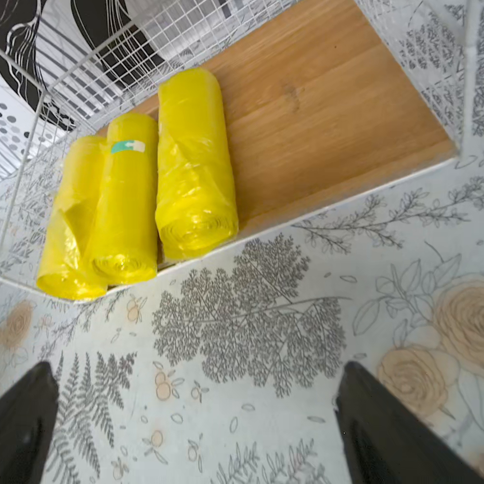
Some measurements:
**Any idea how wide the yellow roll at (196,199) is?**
2 inches.

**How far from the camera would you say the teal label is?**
10 inches.

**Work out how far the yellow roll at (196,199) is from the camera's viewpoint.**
8 inches.

